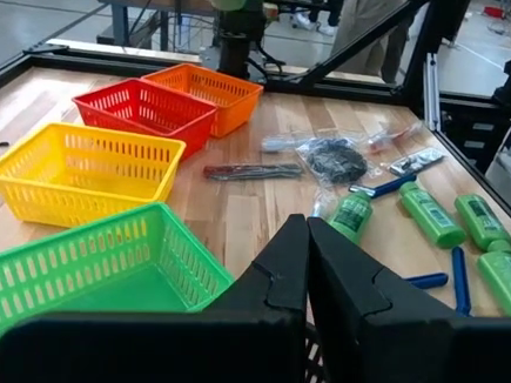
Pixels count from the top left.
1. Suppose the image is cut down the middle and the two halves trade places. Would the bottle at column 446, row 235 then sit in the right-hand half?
no
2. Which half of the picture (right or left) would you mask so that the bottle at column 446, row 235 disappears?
right
